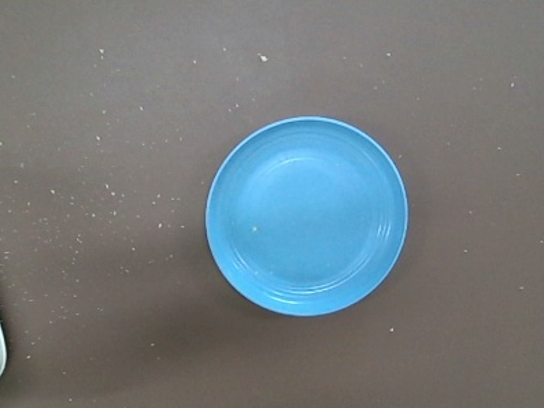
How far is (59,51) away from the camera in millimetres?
501

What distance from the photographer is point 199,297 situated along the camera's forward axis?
546 mm

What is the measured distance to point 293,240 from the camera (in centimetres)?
53.9

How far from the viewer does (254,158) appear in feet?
1.71

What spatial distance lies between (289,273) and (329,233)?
2.25 inches

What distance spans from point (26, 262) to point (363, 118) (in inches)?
14.51

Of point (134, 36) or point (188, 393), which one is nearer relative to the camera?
point (134, 36)

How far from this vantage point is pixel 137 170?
1.715 ft

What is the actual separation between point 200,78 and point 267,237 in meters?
0.17

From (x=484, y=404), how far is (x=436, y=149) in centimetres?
29.1

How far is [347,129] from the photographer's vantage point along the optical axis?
0.51m

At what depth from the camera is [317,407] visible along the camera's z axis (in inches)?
22.61

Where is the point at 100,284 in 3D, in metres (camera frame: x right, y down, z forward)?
(-0.176, 0.082, 0.535)

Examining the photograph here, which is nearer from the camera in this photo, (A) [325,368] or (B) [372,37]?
(B) [372,37]

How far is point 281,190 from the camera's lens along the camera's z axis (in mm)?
531

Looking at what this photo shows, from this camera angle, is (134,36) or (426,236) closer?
(134,36)

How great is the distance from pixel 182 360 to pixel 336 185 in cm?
24.4

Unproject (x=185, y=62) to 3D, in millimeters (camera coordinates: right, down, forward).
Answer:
(-83, -136, 513)

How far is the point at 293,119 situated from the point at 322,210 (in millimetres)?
96

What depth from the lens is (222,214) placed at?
52.3 cm

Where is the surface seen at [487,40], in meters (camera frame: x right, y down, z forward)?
(0.211, -0.160, 0.535)
